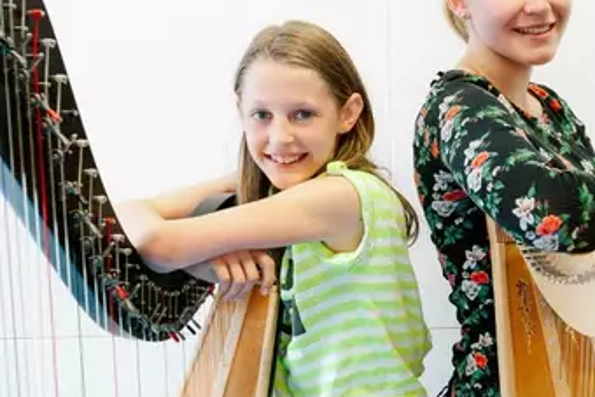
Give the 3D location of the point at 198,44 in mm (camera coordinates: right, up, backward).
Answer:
(-181, 284, -2458)

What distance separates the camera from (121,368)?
2.56m

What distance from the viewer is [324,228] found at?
5.90 ft

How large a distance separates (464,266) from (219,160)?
30.5 inches

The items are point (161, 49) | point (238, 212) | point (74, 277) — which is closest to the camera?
point (74, 277)

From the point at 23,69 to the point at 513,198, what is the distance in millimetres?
568

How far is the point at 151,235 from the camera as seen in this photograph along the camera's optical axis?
1671 millimetres

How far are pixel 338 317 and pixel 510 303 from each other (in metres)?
0.24

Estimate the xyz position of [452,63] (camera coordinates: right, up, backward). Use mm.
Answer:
(286, 249, -2435)

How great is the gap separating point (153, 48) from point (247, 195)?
0.59m

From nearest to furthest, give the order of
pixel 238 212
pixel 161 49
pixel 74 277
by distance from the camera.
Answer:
pixel 74 277, pixel 238 212, pixel 161 49

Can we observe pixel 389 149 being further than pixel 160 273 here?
Yes

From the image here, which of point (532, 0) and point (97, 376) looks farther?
point (97, 376)

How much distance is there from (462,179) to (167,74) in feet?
3.41

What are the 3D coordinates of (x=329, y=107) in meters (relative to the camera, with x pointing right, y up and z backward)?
(0.05, 0.13, -1.92)

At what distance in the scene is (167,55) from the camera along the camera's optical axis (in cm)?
247

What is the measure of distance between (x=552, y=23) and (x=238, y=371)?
67 cm

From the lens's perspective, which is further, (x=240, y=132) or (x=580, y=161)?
(x=240, y=132)

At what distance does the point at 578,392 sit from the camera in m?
1.79

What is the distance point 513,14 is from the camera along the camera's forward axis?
179 cm

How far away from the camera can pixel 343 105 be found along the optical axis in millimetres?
1947

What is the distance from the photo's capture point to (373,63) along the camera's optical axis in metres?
2.44

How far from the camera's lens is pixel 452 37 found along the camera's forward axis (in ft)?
7.97
